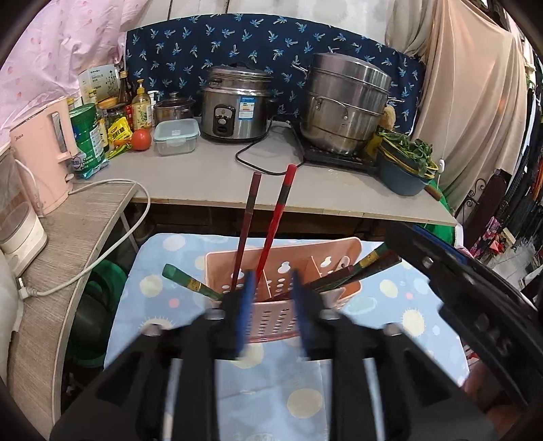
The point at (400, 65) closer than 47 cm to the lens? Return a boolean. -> False
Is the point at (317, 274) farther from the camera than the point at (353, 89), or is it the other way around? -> The point at (353, 89)
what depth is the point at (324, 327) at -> 7.4 cm
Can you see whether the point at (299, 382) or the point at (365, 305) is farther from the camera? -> The point at (365, 305)
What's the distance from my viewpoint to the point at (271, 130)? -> 84.6 cm
